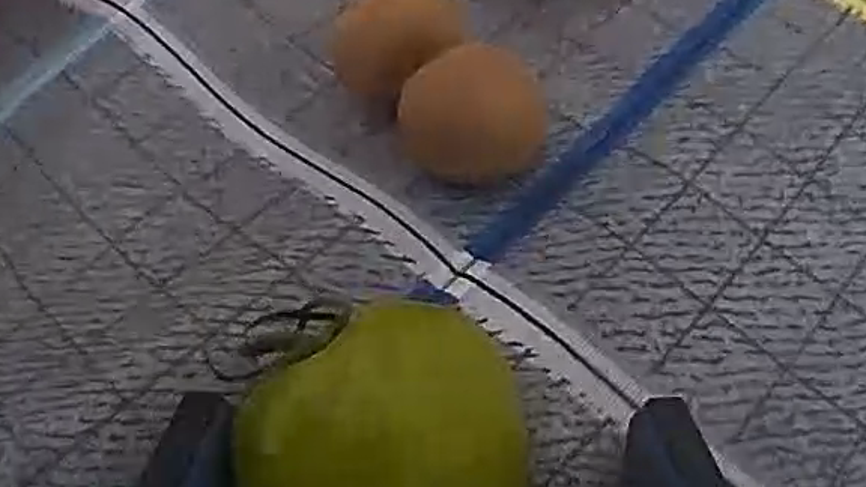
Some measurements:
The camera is 5.0 inches above the tabletop.
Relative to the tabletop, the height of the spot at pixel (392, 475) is 1.1 inches.
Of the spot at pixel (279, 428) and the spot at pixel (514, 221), the spot at pixel (514, 221) is lower.
